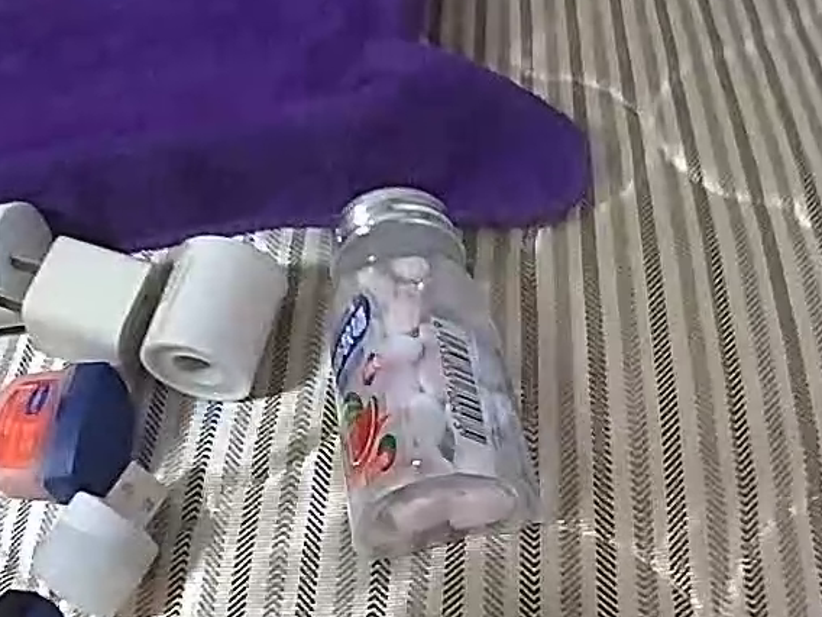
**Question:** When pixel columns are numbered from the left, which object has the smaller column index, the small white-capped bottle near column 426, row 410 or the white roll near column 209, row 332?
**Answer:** the white roll

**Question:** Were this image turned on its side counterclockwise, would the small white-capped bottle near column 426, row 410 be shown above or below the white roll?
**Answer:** above

